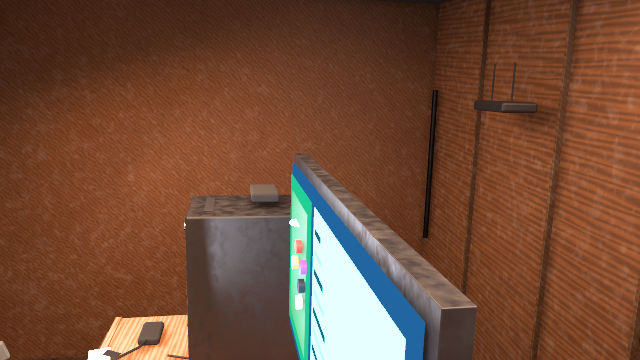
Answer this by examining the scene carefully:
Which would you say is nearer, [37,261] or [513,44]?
[513,44]

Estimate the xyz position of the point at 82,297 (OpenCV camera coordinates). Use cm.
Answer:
(-166.7, 82.5, 342.7)

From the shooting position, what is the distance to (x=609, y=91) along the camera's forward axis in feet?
6.302

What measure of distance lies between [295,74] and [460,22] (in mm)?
1143

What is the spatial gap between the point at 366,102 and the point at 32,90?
2.213 m

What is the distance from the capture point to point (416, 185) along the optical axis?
3710mm

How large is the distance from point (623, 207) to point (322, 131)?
205.4cm

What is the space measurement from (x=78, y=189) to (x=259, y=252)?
188.6 centimetres

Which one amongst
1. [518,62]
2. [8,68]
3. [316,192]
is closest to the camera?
[316,192]

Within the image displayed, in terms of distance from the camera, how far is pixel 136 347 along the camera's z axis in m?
2.184

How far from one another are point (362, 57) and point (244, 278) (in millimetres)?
2012

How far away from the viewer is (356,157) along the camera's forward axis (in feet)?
11.766

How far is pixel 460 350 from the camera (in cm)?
57.8

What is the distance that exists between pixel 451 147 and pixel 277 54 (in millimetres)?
1346

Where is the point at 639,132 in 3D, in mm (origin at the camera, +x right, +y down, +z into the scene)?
(1165, -173, 1781)

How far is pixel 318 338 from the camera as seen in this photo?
1.259 metres

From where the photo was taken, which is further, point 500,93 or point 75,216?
point 75,216

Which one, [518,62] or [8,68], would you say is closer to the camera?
[518,62]

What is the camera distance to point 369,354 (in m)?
0.787

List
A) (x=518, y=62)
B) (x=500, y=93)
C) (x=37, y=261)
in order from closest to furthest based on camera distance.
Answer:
1. (x=518, y=62)
2. (x=500, y=93)
3. (x=37, y=261)

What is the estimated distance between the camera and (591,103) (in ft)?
6.619

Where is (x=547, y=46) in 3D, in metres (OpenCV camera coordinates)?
(1.070, -0.628, 2.296)

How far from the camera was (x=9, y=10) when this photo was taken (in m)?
3.022
